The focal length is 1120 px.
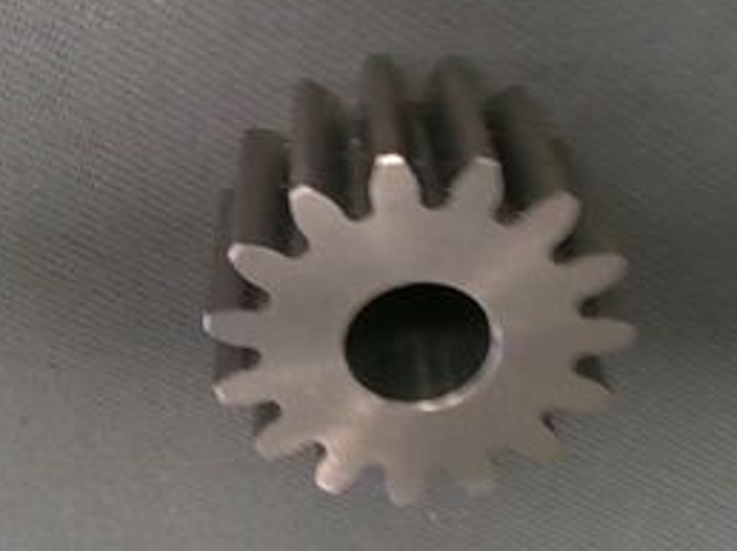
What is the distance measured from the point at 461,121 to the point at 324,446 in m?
0.038

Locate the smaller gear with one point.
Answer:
[418, 289]

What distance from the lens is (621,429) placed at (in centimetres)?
15.7

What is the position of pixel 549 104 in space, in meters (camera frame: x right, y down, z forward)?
(0.021, -0.020, 0.129)

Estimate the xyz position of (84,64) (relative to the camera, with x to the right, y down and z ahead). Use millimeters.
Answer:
(-32, -24, 122)

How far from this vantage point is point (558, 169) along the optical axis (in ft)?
0.360

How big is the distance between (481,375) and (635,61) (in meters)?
0.040

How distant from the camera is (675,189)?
0.136 m

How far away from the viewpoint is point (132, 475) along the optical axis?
6.16 inches

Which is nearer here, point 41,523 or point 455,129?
point 455,129

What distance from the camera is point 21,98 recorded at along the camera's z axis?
0.124 metres

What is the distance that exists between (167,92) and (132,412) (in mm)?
47

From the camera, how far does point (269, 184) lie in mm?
117

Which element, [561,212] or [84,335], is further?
[84,335]

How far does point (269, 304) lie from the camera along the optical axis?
0.361ft

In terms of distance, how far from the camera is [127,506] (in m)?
0.160

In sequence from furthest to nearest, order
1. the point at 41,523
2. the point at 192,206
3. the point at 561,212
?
the point at 41,523 > the point at 192,206 > the point at 561,212

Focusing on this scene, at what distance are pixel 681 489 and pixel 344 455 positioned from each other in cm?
6.5
